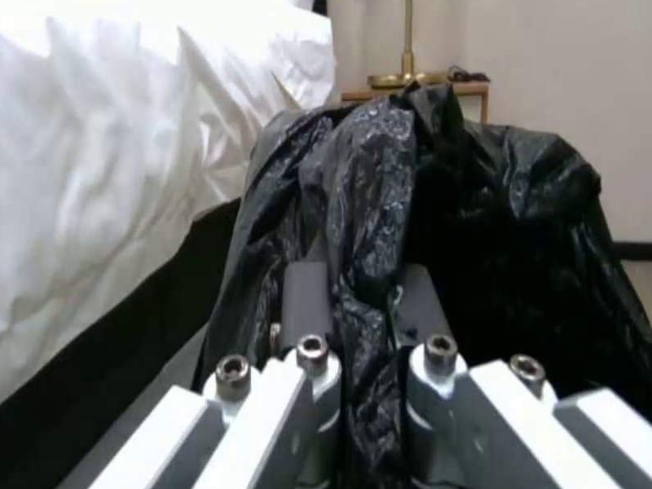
1. How far is the point at (376, 332) from where the picture was taken?
approximately 102 mm
2. What's the depth to the point at (270, 89)?
approximately 756 mm
3. Which of these two is further from the camera: the point at (420, 426), the point at (229, 182)?
the point at (229, 182)
4. distance from camera to the point at (61, 127)?
approximately 330 mm
